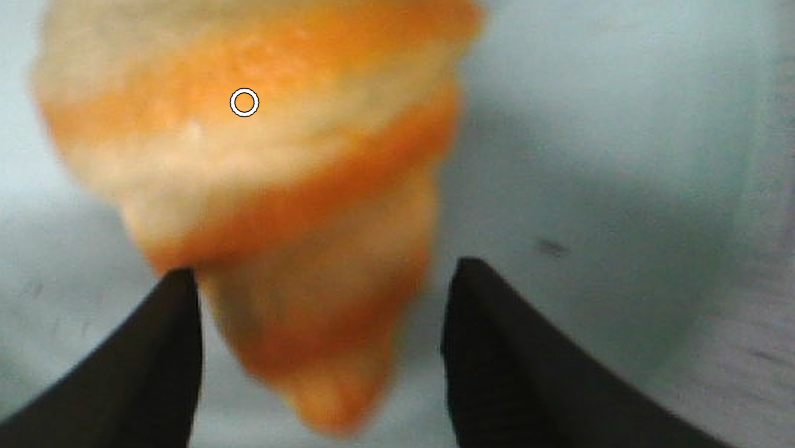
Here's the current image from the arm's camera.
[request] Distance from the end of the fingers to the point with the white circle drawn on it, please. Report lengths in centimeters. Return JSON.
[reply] {"estimate_cm": 4}
